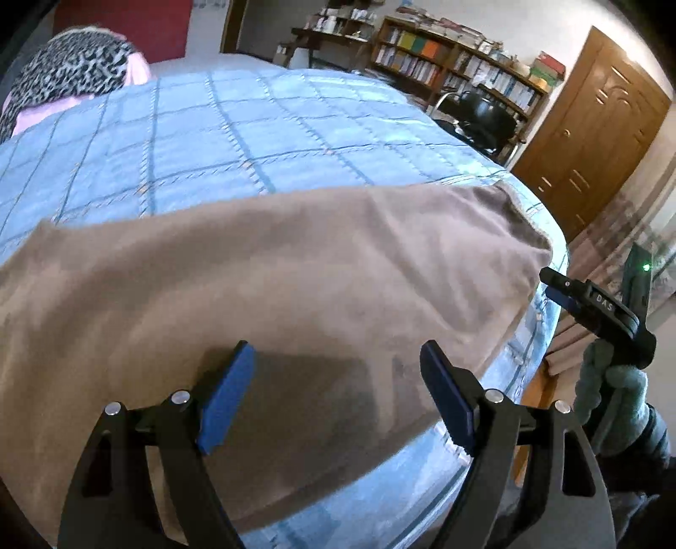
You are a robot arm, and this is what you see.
(1) Could you estimate how far the surface at (348,340) is from the camera?
Solution: 152mm.
(2) Could you estimate how far the surface at (340,210) is from the camera?
Solution: 210mm.
(3) Could you estimate how far the surface at (472,446) is from the camera?
Solution: 57mm.
